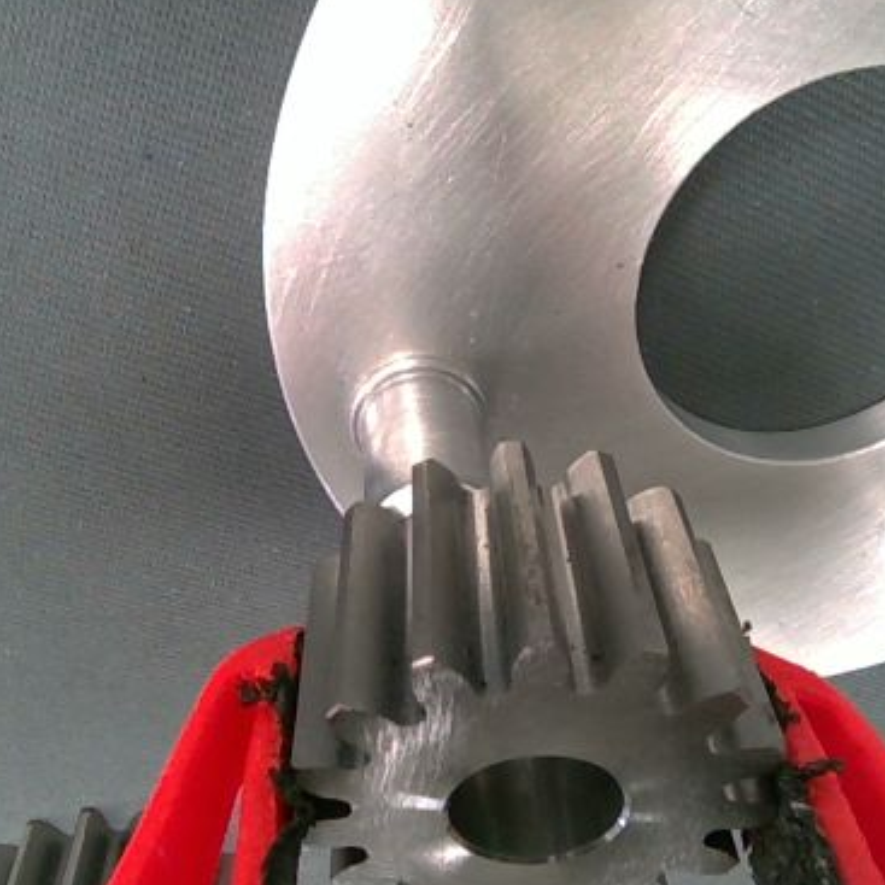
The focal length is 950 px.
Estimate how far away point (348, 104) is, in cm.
9.9
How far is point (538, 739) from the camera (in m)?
0.07
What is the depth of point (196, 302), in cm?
11.7
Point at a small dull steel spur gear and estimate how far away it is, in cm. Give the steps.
Position in the image: (538, 727)
Edges: (293, 757), (739, 624)
Apparent span = √((739 − 293)² + (757 − 624)²) = 465 px
Physical span ≈ 3.8 cm
Distance from the camera = focal length × physical span ÷ apparent span = 950 × 3.8 ÷ 465 = 7.8 cm
